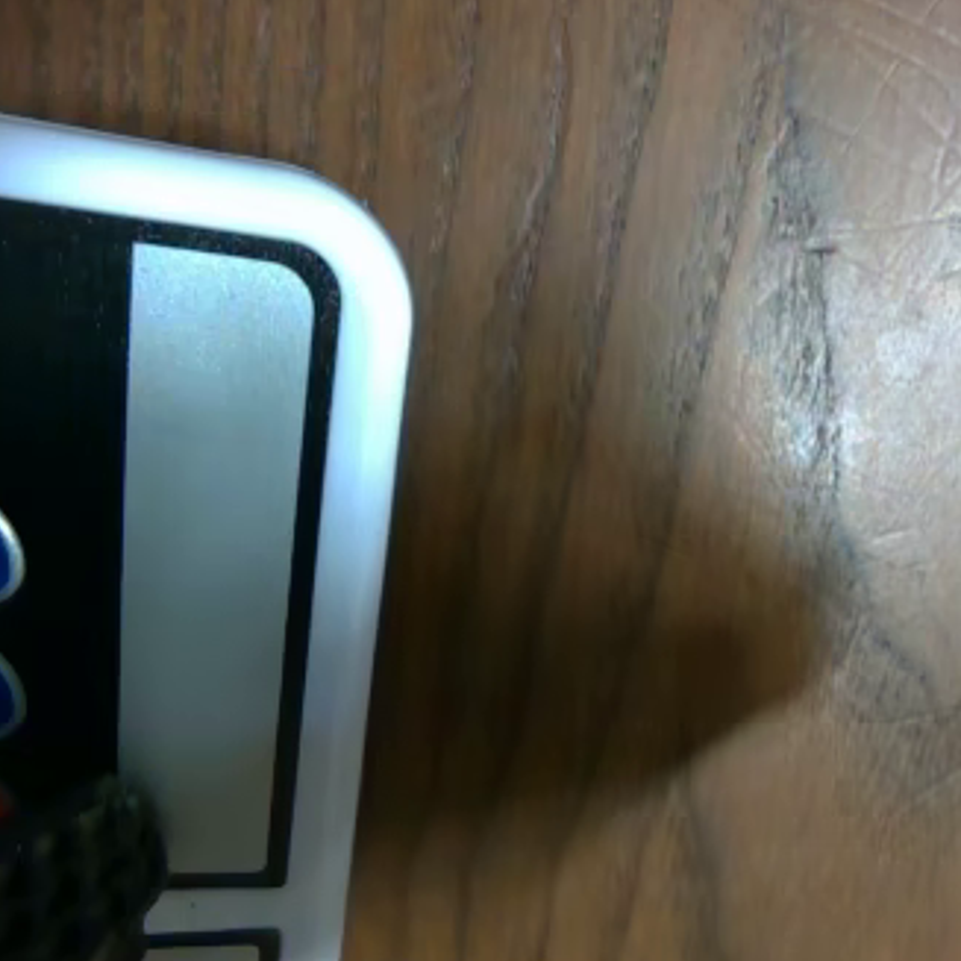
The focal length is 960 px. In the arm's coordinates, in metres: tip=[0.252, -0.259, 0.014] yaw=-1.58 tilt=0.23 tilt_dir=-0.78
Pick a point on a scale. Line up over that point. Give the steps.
Scale: pixel (30, 336)
Going straight down, the gripper lands at: (563, 716)
Gap right in the picture ~ -0.045 m
Gap up in the picture ~ 0.050 m
Picture right, in the arm's axes = (cos(yaw), sin(yaw)) = (cos(-1.58), sin(-1.58)) = (-0.009, -1.000)
Picture up, in the arm's axes = (-sin(yaw), cos(yaw)) = (1.000, -0.009)
Move = gap right * picture right + gap up * picture up = -0.045 * (-0.009, -1.000) + 0.050 * (1.000, -0.009) = (0.050, 0.045) m
Target = tip + move = (0.252, -0.259) + (0.050, 0.045) = (0.302, -0.214) m
Distance to move = sqrt(0.050**2 + 0.045**2) = 0.067 m
Lined up before the move (within 0.02 m)? 0.067 >= 0.02, so no
